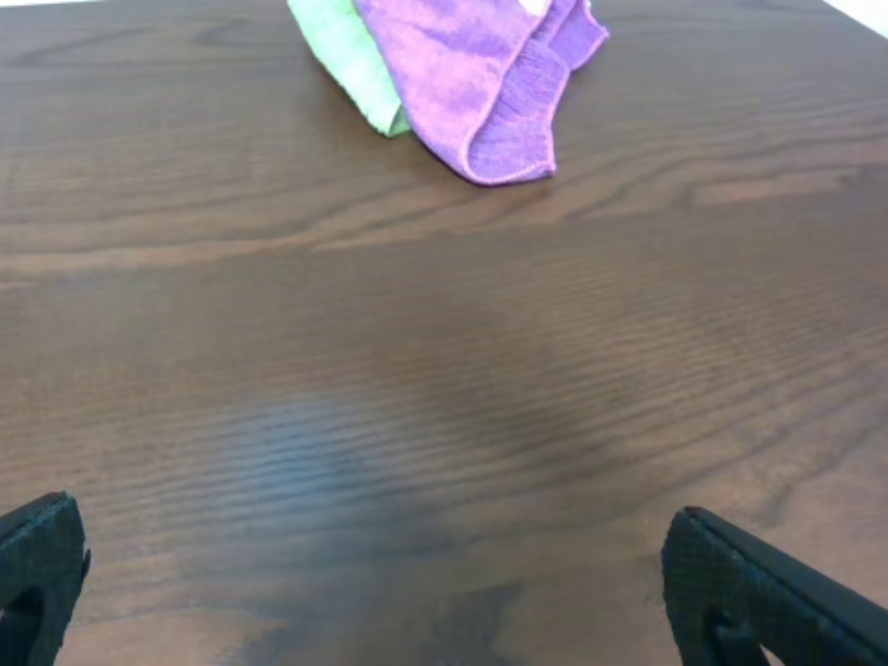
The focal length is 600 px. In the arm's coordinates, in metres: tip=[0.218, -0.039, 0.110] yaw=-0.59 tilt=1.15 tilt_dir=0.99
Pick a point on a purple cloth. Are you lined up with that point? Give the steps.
Purple cloth: at (483, 58)
Spot straight below the gripper: below the picture
Offset right in the picture ≈ 0.065 m
Offset up in the picture ≈ 0.341 m
Picture right, in the arm's axes = (cos(yaw), sin(yaw)) = (cos(-0.59), sin(-0.59)) = (0.831, -0.556)
Picture up, in the arm's axes = (-sin(yaw), cos(yaw)) = (0.556, 0.831)
Move = offset right × picture right + offset up × picture up = 0.065 × (0.831, -0.556) + 0.341 × (0.556, 0.831) = (0.244, 0.247) m
New position = tip + move = (0.218, -0.039) + (0.244, 0.247) = (0.462, 0.208) m
Length of the move = √(0.244² + 0.247²) = 0.347 m
Lined up (within 0.02 m)? 0.347 ≥ 0.02, so no
